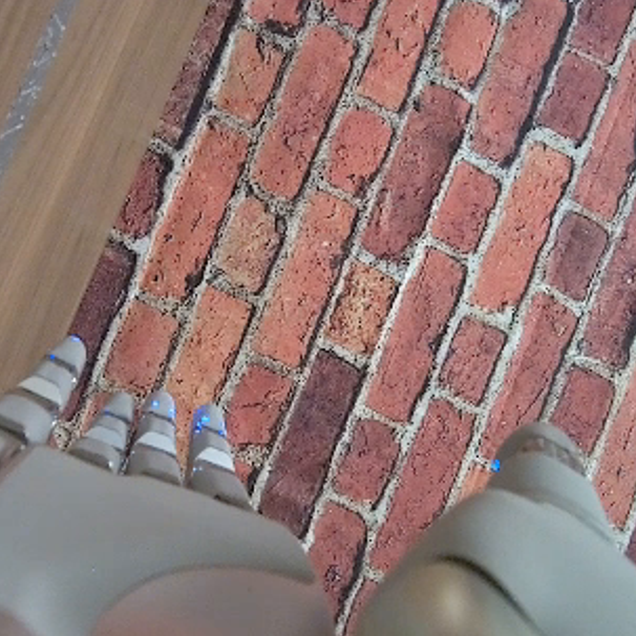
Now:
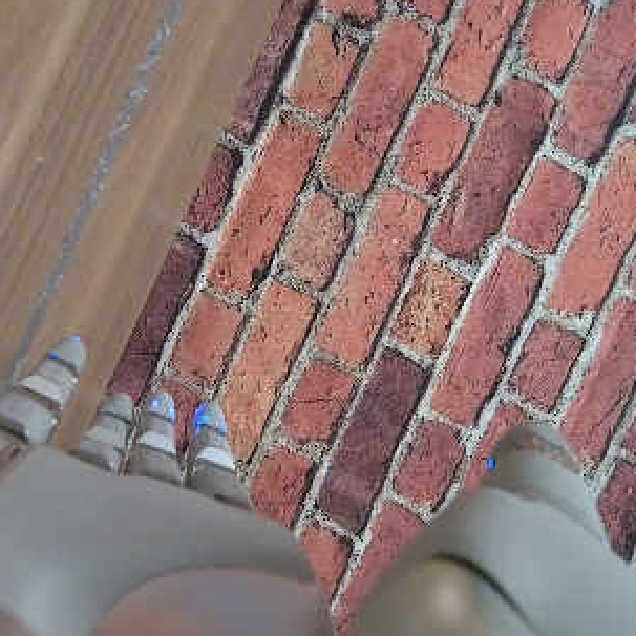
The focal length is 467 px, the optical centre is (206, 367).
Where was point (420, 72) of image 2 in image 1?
[343, 78]
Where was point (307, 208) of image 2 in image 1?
[238, 213]
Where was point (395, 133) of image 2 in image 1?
[321, 137]
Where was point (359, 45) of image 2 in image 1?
[284, 51]
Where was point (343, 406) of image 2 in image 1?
[281, 409]
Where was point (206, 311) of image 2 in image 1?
[140, 319]
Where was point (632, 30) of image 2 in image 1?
[536, 40]
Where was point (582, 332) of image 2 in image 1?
[504, 327]
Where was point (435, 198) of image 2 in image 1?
[362, 200]
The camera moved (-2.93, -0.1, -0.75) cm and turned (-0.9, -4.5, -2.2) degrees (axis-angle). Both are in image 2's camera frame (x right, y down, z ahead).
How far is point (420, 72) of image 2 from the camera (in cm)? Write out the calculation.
Match in image 1: (343, 78)
Lens distortion: small, but non-square pixels can throw off triangulation
Estimated depth ≈ 50.2 cm
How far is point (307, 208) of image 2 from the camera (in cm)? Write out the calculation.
Match in image 1: (238, 213)
Lens distortion: small, but non-square pixels can throw off triangulation
Estimated depth ≈ 50.8 cm
